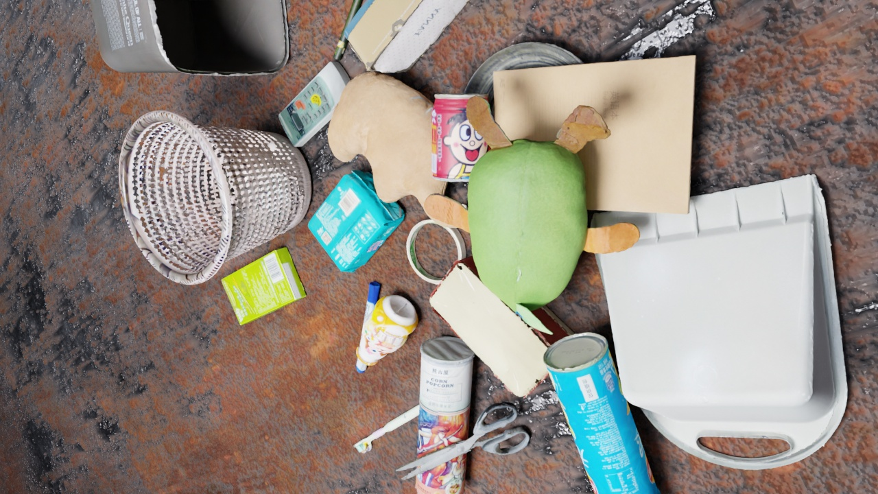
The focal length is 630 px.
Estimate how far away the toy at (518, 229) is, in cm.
65.2
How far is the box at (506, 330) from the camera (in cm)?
75.0
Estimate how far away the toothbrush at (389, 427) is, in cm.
92.2
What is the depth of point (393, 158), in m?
0.73
